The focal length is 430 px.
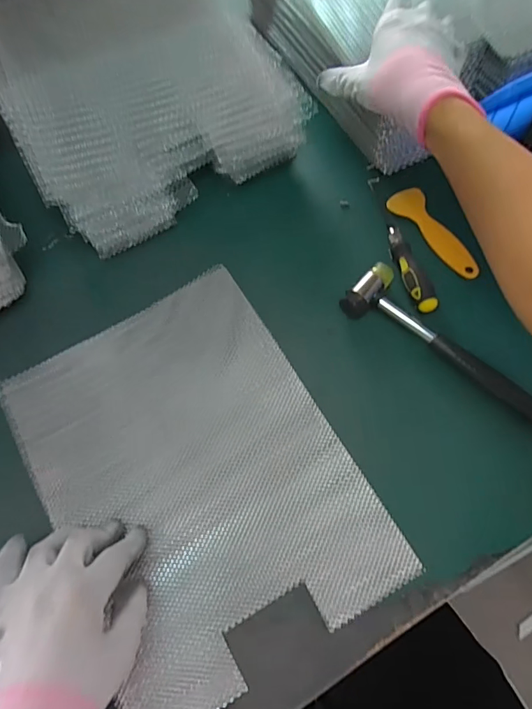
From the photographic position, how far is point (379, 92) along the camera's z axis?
0.346 m

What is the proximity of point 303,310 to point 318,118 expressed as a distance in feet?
0.842

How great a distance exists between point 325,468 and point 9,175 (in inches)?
17.02

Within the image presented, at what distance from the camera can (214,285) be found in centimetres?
44.3

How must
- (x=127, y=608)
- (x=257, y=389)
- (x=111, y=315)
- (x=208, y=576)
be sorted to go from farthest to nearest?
(x=111, y=315), (x=257, y=389), (x=208, y=576), (x=127, y=608)

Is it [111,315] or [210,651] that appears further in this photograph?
[111,315]

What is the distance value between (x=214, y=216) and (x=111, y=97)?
0.496 ft

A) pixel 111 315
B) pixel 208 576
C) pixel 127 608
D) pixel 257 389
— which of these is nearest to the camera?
pixel 127 608

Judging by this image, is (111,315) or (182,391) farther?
(111,315)

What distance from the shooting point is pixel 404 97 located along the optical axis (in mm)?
331

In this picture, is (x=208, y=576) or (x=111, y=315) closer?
(x=208, y=576)

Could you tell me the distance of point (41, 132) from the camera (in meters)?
0.405

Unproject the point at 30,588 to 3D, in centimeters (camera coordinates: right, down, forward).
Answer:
(-16.0, 15.9, 29.4)

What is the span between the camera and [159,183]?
43.6 centimetres

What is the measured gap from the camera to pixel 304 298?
43.8 cm

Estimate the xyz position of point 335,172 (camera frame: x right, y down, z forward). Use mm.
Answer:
(79, -208, 495)

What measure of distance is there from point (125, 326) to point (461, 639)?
0.500 meters

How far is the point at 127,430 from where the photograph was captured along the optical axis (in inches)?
15.39

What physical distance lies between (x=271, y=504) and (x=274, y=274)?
8.85 inches

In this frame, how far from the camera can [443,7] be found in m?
0.490

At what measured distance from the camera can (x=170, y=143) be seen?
0.443 metres

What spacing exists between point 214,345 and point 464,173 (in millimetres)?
252

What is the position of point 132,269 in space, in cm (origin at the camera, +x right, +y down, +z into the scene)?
(-14.2, -9.1, 46.2)
